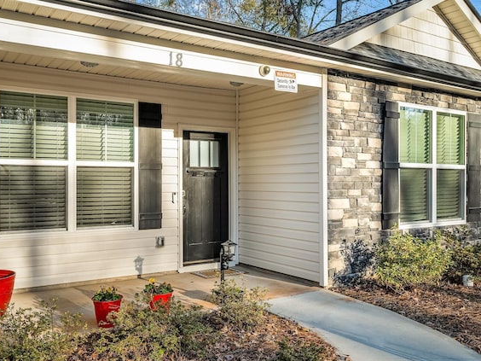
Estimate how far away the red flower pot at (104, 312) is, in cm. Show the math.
Endpoints: (106, 301), (106, 327)
True size ≈ 22.9 cm
Size in pixels = 327 − 301 = 26 px
Focal length ≈ 450 px
Distance from the camera = focal length × true size / size in pixels = 450 × 22.9 / 26 = 396.3 cm
